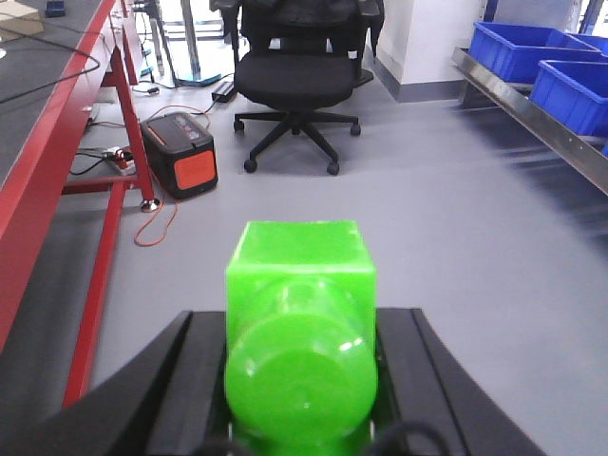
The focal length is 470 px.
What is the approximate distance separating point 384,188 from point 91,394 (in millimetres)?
1971

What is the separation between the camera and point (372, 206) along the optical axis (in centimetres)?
190.7

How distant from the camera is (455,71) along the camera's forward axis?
250.8 cm

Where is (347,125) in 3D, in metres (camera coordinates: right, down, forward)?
(0.296, -0.416, 2.406)

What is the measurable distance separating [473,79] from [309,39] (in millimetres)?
788

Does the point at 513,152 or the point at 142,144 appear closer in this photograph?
the point at 142,144

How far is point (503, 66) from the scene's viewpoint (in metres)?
2.009

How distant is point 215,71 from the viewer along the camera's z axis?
287.2cm

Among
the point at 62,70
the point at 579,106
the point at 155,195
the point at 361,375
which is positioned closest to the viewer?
the point at 361,375

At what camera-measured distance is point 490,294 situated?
155.4 centimetres

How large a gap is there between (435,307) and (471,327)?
0.120m

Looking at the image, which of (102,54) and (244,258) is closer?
(244,258)

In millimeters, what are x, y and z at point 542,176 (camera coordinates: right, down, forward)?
(1111, -134, 2064)

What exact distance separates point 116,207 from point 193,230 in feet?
0.941

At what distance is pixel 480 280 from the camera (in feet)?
5.246

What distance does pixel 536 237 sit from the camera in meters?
1.765

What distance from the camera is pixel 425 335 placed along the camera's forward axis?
0.329 ft

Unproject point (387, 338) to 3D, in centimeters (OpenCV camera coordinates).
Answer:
(2.1, 2.8, 9.9)

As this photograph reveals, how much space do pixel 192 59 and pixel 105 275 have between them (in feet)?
5.540

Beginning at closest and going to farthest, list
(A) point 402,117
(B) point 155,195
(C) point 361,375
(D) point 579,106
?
(C) point 361,375, (D) point 579,106, (B) point 155,195, (A) point 402,117

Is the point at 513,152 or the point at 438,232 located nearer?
the point at 438,232

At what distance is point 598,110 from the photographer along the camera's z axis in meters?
1.606

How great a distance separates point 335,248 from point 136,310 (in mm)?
1520
